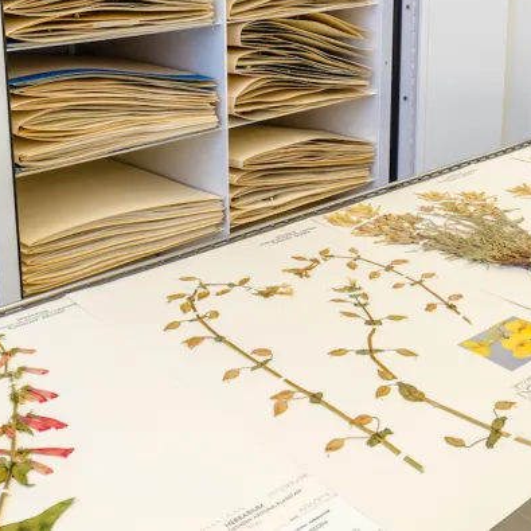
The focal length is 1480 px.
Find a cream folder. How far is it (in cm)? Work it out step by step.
Position in the image: (102, 219)
Edges: (19, 233), (221, 200)
Apparent size = sqrt((221 - 19)^2 + (233 - 200)^2) = 205 px
True size ≈ 27.3 cm
Distance from the camera = focal length * true size / apparent size = 1480 * 27.3 / 205 = 197.1 cm
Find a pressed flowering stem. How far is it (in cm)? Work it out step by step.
Position in the image: (304, 391)
Edges: (191, 305), (422, 469)
Apparent size = sqrt((422 - 191)^2 + (469 - 305)^2) = 283 px
True size ≈ 24.0 cm
Distance from the camera = focal length * true size / apparent size = 1480 * 24.0 / 283 = 125.5 cm
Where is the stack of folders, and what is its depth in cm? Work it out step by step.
Position in the image: (100, 108)
Edges: (11, 113), (215, 100)
Apparent size = sqrt((215 - 11)^2 + (113 - 100)^2) = 204 px
True size ≈ 26.2 cm
Distance from the camera = focal length * true size / apparent size = 1480 * 26.2 / 204 = 190.1 cm
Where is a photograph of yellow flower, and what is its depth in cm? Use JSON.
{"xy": [512, 343], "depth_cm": 133.9}
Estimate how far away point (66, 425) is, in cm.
122.2
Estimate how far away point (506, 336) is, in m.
1.35
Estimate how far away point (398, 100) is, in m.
2.29
